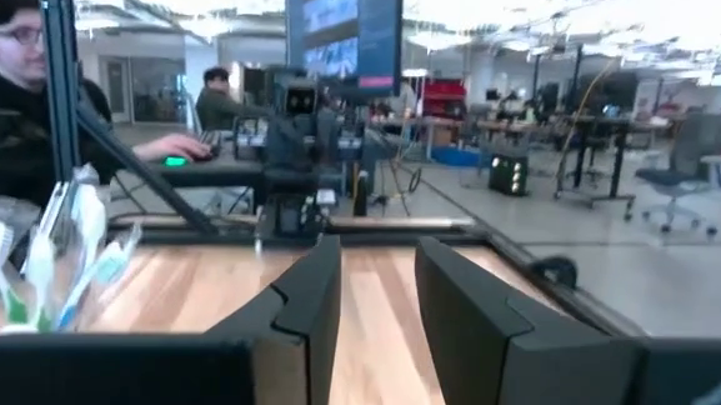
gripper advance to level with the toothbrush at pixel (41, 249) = 126 millimetres
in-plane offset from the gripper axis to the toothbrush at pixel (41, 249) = 198 millimetres left, 72 millimetres down
